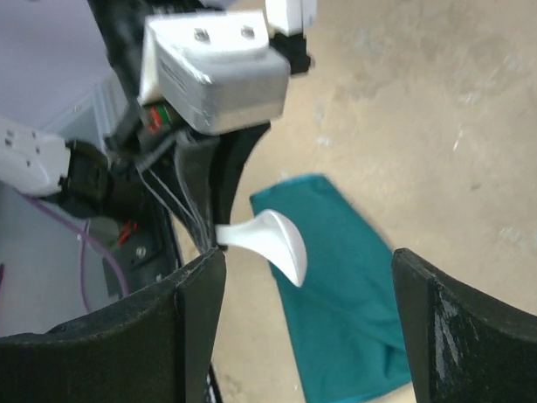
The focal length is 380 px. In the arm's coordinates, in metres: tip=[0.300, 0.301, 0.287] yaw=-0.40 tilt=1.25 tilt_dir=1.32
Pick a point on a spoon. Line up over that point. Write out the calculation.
Spoon: at (268, 235)
Going straight down, the gripper lands at: (418, 308)
Offset right in the image: about -0.045 m
Offset up in the image: about 0.023 m
Image right, in the arm's axes = (cos(yaw), sin(yaw)) = (cos(-0.40), sin(-0.40)) = (0.921, -0.389)
Image up, in the arm's axes = (-sin(yaw), cos(yaw)) = (0.389, 0.921)
Move = offset right * image right + offset up * image up = -0.045 * (0.921, -0.389) + 0.023 * (0.389, 0.921) = (-0.032, 0.039) m
Target = tip + move = (0.300, 0.301) + (-0.032, 0.039) = (0.268, 0.340) m
Distance to move = sqrt((-0.032)^2 + 0.039^2) = 0.050 m
Lined up to begin with (within 0.02 m)? 0.050 >= 0.02, so no
